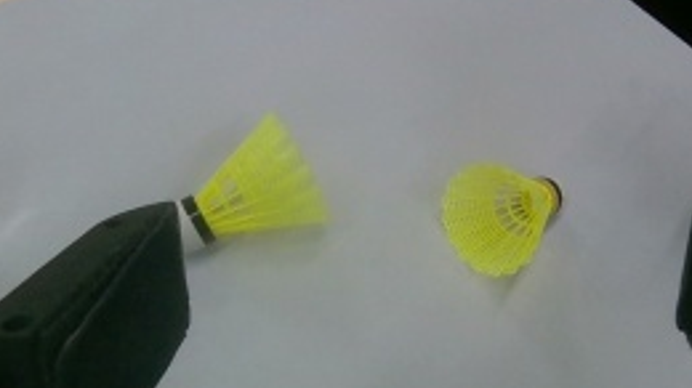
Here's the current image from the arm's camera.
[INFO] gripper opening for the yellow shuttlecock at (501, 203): 0.059 metres
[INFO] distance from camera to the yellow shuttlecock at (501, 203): 0.347 metres
